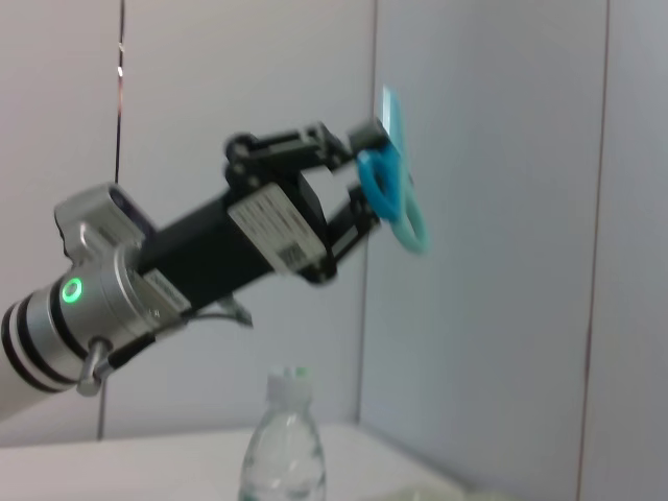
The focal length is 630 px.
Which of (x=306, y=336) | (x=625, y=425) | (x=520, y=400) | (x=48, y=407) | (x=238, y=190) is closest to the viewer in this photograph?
(x=238, y=190)

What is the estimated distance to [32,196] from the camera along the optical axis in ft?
2.570

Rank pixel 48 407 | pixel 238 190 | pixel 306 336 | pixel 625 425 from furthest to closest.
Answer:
1. pixel 306 336
2. pixel 48 407
3. pixel 625 425
4. pixel 238 190

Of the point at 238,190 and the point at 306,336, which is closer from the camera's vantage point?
the point at 238,190

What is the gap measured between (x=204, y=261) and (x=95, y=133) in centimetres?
56.1

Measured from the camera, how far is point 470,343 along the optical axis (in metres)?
0.762

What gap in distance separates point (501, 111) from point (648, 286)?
0.895ft

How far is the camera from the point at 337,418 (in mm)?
971

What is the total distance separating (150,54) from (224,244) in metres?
0.609

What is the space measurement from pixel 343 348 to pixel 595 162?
0.486 meters

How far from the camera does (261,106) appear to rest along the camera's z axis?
2.978ft

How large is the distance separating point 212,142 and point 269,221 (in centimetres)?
60.2

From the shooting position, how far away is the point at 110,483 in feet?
2.227

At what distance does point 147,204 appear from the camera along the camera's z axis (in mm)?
845

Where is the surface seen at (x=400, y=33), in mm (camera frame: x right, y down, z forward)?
(85, -314, 915)

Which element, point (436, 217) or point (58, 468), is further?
point (436, 217)

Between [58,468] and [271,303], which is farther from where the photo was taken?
[271,303]

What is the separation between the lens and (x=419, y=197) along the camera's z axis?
2.845 feet

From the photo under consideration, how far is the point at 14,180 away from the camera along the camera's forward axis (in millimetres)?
774

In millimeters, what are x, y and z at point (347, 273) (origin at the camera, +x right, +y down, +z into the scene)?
(9, 34, 967)

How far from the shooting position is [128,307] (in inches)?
13.41

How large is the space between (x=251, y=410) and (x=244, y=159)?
0.686m

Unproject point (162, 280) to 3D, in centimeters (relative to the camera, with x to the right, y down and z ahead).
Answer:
(-9.6, 1.5, 34.1)
